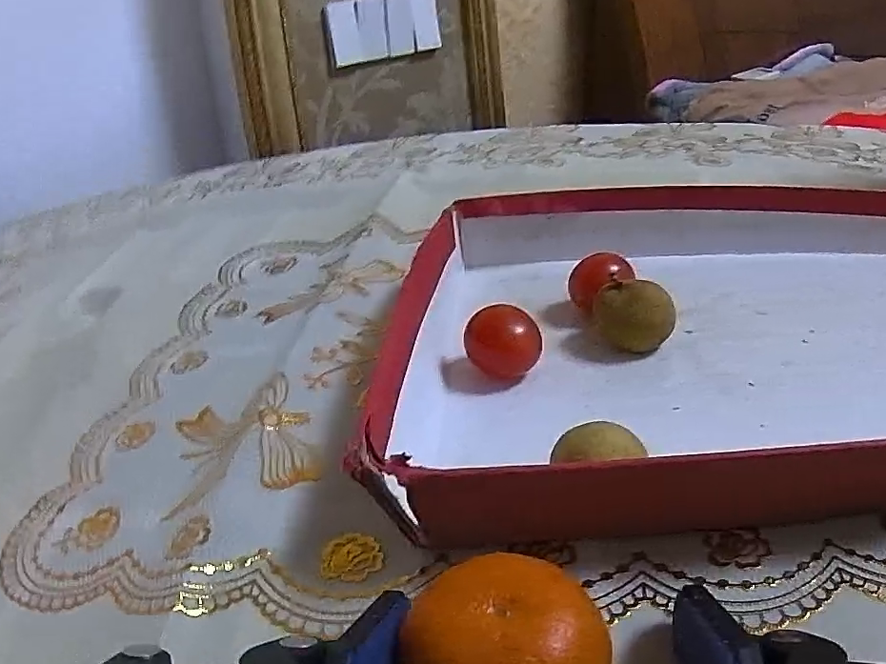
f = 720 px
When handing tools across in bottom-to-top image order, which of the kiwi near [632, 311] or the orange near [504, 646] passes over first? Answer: The orange
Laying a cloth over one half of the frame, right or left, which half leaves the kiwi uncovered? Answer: Left
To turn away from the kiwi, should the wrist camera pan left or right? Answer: Left
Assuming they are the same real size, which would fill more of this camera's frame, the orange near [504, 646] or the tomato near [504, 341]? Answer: The orange
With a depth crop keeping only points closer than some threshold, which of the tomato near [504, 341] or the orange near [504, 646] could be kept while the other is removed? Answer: The orange
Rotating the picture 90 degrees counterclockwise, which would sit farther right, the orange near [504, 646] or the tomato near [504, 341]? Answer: The orange
